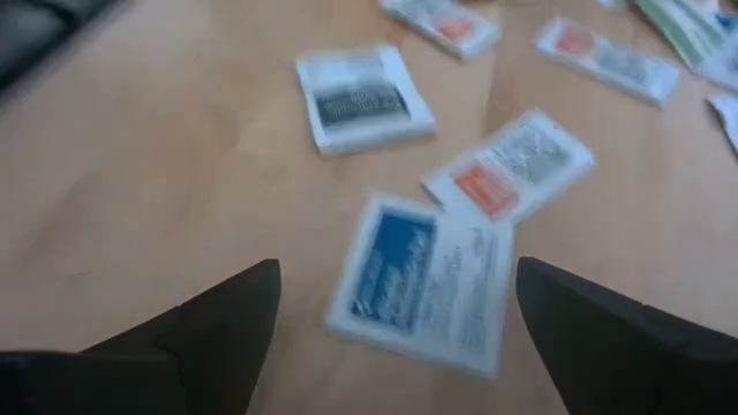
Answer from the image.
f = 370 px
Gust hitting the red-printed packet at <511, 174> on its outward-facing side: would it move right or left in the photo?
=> left
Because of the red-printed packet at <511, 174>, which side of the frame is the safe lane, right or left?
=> left
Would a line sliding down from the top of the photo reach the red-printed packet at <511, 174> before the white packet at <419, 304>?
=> yes
